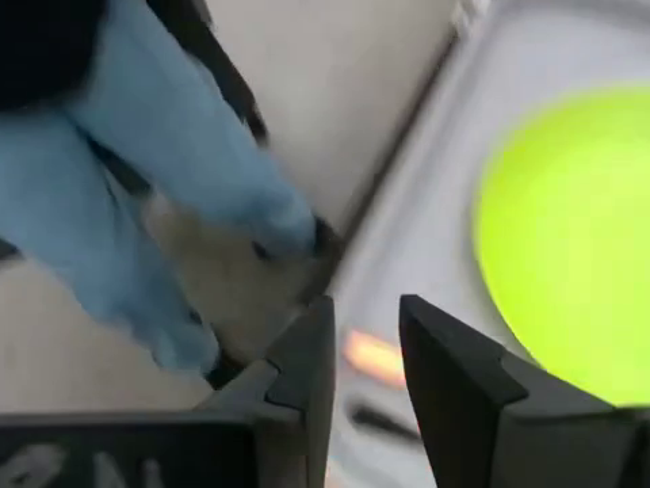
[request] Camera distance of point x=397, y=168?
1) 19.3 centimetres
2) 33.5 centimetres
3) 11.1 centimetres
4) 58.2 centimetres
[reply] 2
[request] What's the camera's distance to point x=591, y=227?
1) 20.0 centimetres
2) 48.0 centimetres
3) 31.0 centimetres
[reply] 3
[request] Quick one: depth of point x=515, y=205?
1) 31.6 centimetres
2) 46.6 centimetres
[reply] 1
[request] Tell me if point x=278, y=73 is farther away than point x=220, y=308.
1) Yes
2) No
[reply] 1
[request] i need the depth for point x=49, y=359
1) 70.5 centimetres
2) 145.5 centimetres
3) 34.2 centimetres
[reply] 3
